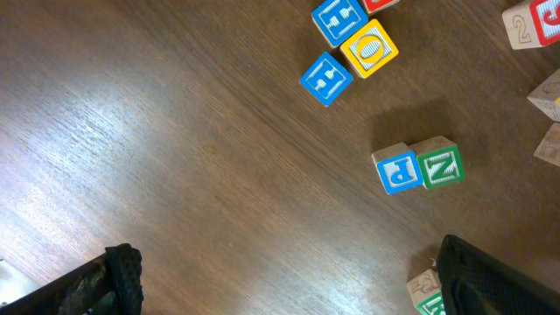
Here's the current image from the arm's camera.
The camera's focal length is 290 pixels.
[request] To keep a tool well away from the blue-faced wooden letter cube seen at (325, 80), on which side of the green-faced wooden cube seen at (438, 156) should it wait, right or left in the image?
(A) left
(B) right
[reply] B
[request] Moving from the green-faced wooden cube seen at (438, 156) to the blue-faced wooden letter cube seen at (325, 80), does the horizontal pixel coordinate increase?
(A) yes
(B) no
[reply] B
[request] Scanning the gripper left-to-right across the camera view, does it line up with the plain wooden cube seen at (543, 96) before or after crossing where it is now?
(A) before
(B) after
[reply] B
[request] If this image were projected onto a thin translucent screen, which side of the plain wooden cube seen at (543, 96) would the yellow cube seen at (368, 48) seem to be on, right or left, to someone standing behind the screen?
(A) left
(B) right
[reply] B
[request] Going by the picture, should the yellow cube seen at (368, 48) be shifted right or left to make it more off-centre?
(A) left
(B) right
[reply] B
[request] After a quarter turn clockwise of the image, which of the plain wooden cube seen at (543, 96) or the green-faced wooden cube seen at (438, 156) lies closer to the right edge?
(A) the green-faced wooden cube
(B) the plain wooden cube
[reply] B
